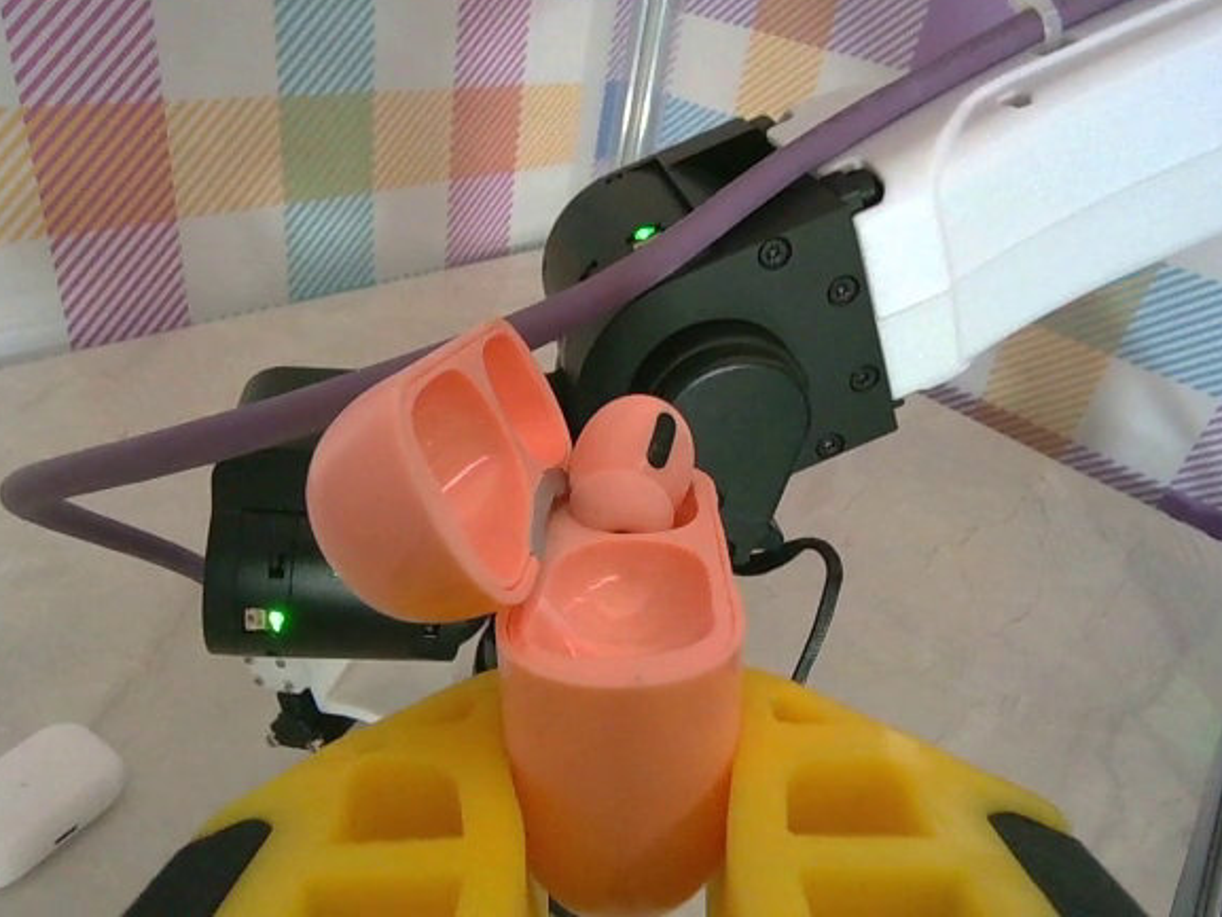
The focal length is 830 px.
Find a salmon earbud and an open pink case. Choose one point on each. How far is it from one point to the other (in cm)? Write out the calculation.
Salmon earbud: pixel (636, 469), depth: about 9.2 cm
Open pink case: pixel (611, 640), depth: about 7.1 cm
Difference across the image: about 1.3 cm
Depth difference = 9.2 - 7.1 = 2.1 cm
Straight-line distance = sqrt(difference across the image^2 + depth difference^2) = sqrt(1.3^2 + 2.1^2) = 2.5 cm
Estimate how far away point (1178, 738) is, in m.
0.453
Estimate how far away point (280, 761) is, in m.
0.354
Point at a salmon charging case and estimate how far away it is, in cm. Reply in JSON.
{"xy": [615, 748], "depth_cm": 6.3}
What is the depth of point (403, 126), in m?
0.747
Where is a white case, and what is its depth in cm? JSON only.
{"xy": [28, 807], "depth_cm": 30.2}
